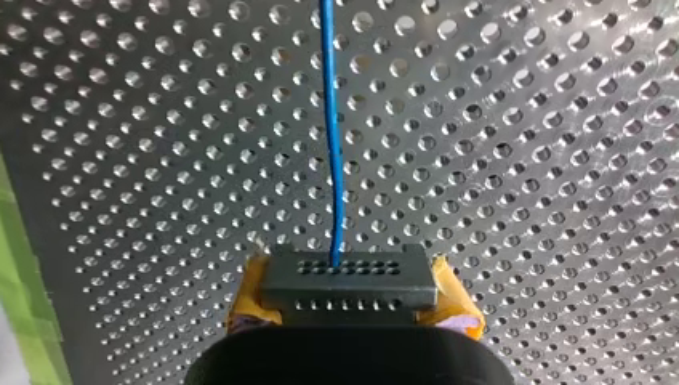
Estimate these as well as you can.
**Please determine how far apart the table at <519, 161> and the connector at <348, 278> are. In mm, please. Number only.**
180

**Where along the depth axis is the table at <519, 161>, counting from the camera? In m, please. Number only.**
0.261

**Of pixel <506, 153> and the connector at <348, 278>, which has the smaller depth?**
connector at <348, 278>

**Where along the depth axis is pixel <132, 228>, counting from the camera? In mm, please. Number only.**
321

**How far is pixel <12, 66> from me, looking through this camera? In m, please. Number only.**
0.263

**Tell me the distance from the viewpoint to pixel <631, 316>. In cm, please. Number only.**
31.7

